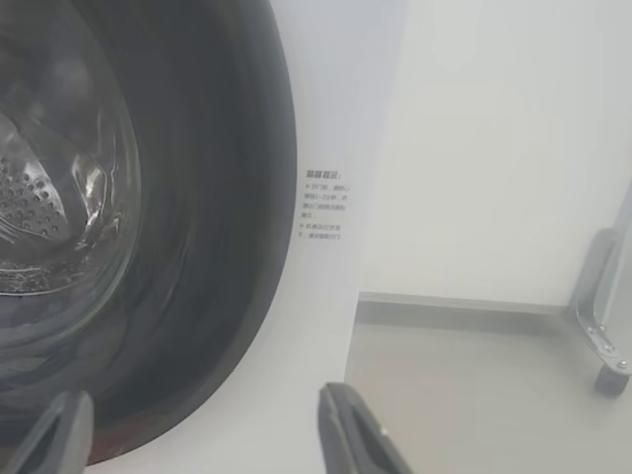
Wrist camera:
Estimate the camera's range to point x=364, y=30. Measure in inches.
13.4
please estimate depth for point x=570, y=272
Measure in inches.
42.0
What is the distance between the camera and point x=252, y=305? Measure in inches.
14.1
Tell me how far into the scene point x=498, y=309 sits, measured from the camera. Measure in inches.
42.2
Please report the distance between the lens and point x=70, y=225. Measure in inches.
16.5
What depth would a depth sensor at the camera report for point x=94, y=115? Measure in inches.
15.1
Is point x=15, y=103 less than 11 inches from the camera? Answer yes or no.
no
